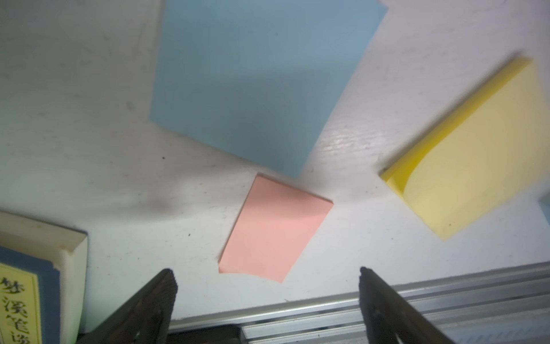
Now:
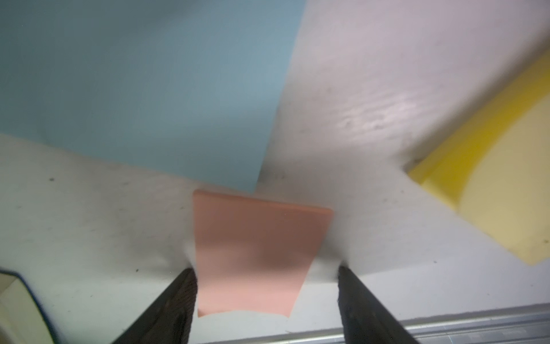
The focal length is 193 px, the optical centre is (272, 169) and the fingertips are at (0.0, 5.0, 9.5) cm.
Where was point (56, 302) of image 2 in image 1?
[102, 264]
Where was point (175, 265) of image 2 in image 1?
[219, 232]
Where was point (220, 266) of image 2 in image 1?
[249, 232]
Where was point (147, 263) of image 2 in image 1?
[199, 229]
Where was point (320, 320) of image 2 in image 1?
[313, 288]
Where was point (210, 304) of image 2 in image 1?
[228, 264]
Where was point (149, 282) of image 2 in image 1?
[194, 247]
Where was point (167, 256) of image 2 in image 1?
[216, 224]
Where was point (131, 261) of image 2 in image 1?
[190, 225]
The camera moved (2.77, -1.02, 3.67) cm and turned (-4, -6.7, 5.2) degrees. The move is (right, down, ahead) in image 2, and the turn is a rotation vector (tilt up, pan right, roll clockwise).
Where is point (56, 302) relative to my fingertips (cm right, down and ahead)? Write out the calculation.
Match in image 1: (102, 264)
Lens distortion: small
Without the rotation = (102, 264) rotated by (4, 6.7, -5.2) degrees = (150, 253)
Shift in x = 150 - 56 = 94 px
Pixels from centre = 150 - 272 = -122 px
Depth = (focal length * move right - pixels from centre * move ahead) / shift = (193 * 2.77 - (-122) * 3.67) / 94 = (534.61 - (-447.74)) / 94 = 982.35 / 94 = 10.5 cm
Right of the camera ≈ -11.8 cm
Down from the camera ≈ 6.8 cm
Offset = (right, down, depth) - fingertips = (-11.8, 6.8, 10.5) - (0.0, 5.0, 9.5) = (-11.8, 1.8, 1.0) cm
If I closed now, would that point be between the fingertips? no
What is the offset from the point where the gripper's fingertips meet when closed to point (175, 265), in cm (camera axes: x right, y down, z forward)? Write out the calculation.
Match in image 1: (219, 232)
Lens distortion: small
Without the rotation = (219, 232) rotated by (4, 6.7, -5.2) degrees = (248, 219)
Shift in x = 248 - 175 = 73 px
Pixels from centre = 248 - 272 = -24 px
Depth = (focal length * move right - pixels from centre * move ahead) / shift = (193 * 2.77 - (-24) * 3.67) / 73 = (534.61 - (-88.08)) / 73 = 622.69 / 73 = 8.5 cm
Right of the camera ≈ -4.3 cm
Down from the camera ≈ 4.0 cm
Offset = (right, down, depth) - fingertips = (-4.3, 4.0, 8.5) - (0.0, 5.0, 9.5) = (-4.3, -1.0, -1.0) cm
If I closed now, would that point be between the fingertips? maybe
